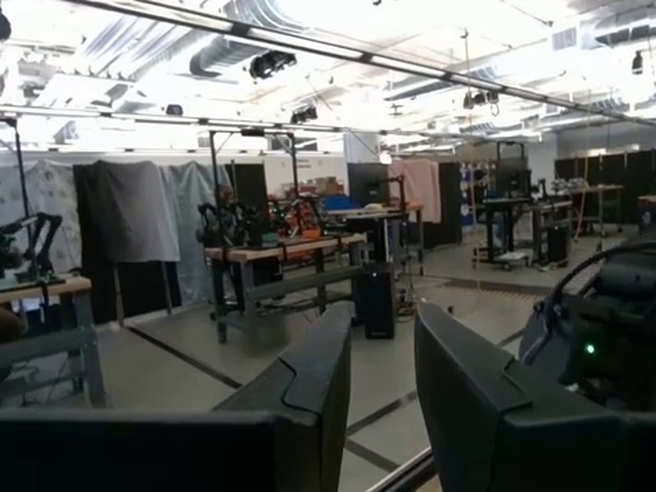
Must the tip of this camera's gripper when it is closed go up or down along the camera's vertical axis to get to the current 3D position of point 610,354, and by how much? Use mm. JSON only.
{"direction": "down", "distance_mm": 69}

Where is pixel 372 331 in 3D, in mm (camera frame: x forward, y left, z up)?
(3966, -402, -769)

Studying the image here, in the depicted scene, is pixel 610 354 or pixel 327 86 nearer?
pixel 610 354

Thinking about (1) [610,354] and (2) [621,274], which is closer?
(1) [610,354]

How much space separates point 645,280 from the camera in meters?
0.360

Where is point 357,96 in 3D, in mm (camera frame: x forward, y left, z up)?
(5644, -378, 1909)

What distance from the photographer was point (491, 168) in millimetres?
5483

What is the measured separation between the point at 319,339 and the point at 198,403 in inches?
124.47

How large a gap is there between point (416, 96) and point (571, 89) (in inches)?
73.07

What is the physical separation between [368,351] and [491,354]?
142.03 inches

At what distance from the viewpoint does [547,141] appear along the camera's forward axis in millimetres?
5409

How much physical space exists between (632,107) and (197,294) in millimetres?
5659

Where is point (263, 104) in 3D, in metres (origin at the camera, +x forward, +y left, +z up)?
(5.701, 0.826, 1.808)

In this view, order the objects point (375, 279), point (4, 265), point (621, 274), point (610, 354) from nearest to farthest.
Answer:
point (610, 354), point (621, 274), point (4, 265), point (375, 279)

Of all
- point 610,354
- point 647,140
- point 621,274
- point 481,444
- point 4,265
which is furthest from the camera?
point 647,140

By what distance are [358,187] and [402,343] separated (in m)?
2.024

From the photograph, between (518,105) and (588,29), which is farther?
(518,105)

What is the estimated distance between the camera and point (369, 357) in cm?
346.6

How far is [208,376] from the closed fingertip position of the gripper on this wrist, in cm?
355.8

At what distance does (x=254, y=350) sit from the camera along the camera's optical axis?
3.914m

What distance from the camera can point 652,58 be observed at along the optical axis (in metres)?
4.813

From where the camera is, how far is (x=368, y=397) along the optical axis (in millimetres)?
2792

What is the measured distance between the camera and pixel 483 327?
3.748 metres

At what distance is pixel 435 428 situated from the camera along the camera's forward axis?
0.274 feet

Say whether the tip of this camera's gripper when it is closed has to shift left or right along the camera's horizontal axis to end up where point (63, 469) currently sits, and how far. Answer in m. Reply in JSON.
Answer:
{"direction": "left", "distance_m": 0.036}

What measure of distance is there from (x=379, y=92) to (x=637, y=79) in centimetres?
299.6

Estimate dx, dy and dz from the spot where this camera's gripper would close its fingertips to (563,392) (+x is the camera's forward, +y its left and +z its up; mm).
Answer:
(-47, -20, -1)
